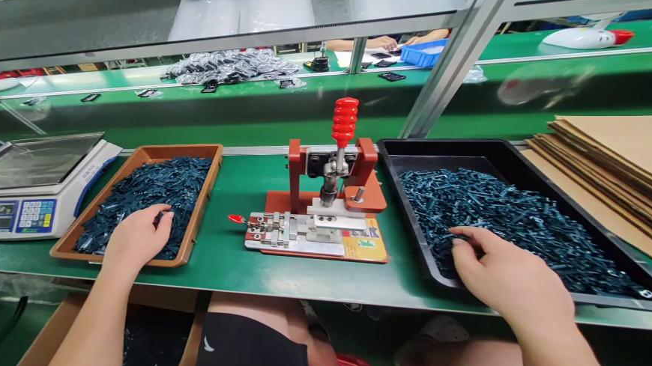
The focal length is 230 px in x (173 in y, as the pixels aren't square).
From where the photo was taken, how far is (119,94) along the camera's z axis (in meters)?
0.830

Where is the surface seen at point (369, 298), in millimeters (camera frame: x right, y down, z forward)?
(55, 223, 428)

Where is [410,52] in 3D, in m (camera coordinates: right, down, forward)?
(0.359, -0.748, 1.075)

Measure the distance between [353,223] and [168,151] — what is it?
516 millimetres

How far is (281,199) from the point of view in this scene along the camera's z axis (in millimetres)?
503

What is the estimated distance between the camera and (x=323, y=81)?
1151 millimetres

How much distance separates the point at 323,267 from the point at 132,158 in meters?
0.547

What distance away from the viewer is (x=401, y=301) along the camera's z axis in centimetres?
43.7

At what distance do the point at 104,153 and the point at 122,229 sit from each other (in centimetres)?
36.6

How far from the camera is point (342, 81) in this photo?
1.110 meters

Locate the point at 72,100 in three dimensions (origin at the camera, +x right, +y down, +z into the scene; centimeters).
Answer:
(-127.0, -54.1, 81.4)

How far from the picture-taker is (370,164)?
34.5 centimetres

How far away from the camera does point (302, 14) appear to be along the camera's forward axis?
368 mm

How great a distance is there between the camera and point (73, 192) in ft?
1.288

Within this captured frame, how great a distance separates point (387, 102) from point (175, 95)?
1295mm

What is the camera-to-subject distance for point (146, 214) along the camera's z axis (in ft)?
1.075

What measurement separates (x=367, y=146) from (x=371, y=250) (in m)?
0.242
